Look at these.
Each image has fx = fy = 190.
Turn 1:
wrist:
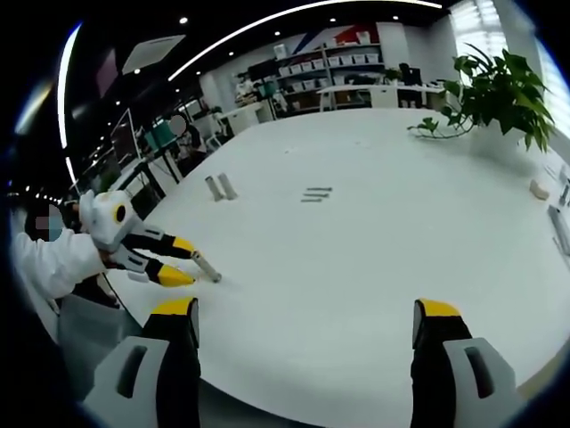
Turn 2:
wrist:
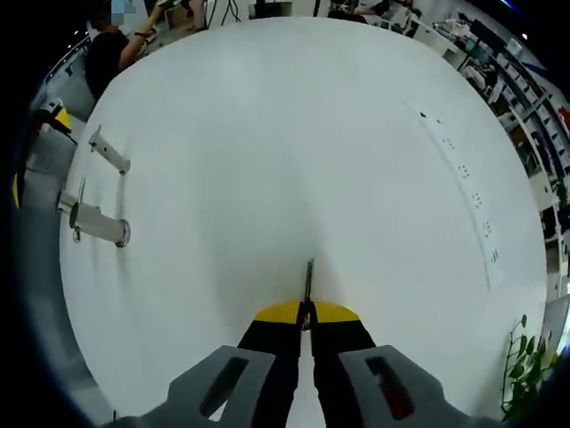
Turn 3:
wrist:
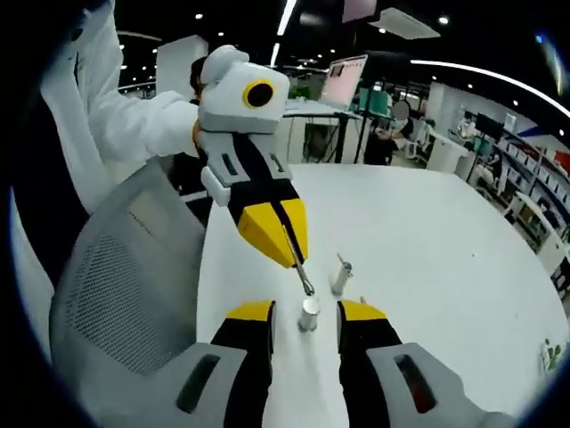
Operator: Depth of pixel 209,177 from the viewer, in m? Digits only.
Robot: 0.127
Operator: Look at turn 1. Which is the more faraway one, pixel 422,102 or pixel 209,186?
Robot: pixel 422,102
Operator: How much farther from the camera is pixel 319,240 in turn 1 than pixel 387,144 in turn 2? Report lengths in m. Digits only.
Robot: 0.110
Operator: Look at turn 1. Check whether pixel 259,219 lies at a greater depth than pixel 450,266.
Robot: yes
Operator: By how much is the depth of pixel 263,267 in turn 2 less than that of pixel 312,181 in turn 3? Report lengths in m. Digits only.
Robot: 0.390
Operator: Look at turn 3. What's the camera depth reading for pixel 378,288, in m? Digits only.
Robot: 0.263
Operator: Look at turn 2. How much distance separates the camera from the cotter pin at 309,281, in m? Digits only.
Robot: 0.126
